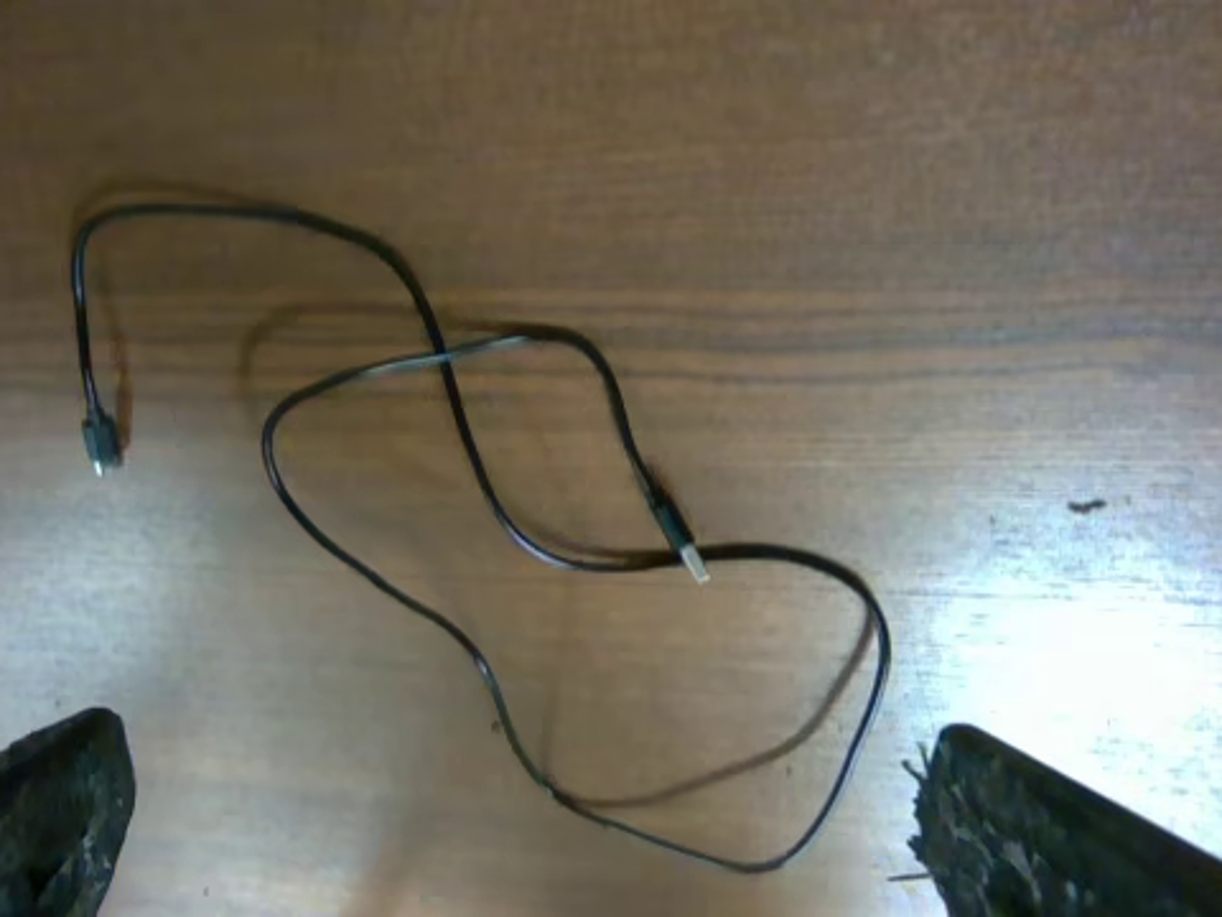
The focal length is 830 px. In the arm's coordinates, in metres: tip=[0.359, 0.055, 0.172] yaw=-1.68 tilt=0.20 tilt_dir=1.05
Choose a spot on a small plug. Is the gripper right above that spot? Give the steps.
Small plug: at (103, 447)
Spot straight below the gripper: (645, 376)
Offset right in the picture ≈ -0.202 m
Offset up in the picture ≈ -0.038 m
Picture right, in the arm's axes = (cos(yaw), sin(yaw)) = (cos(-1.68), sin(-1.68)) = (-0.109, -0.994)
Picture up, in the arm's axes = (-sin(yaw), cos(yaw)) = (0.994, -0.109)
Move = offset right · picture right + offset up · picture up = -0.202 · (-0.109, -0.994) + (-0.038) · (0.994, -0.109) = (-0.016, 0.205) m
New position = tip + move = (0.359, 0.055) + (-0.016, 0.205) = (0.343, 0.260) m
Distance to move = √((-0.016)² + 0.205²) = 0.206 m
Lined up (within 0.02 m)? 0.206 ≥ 0.02, so no
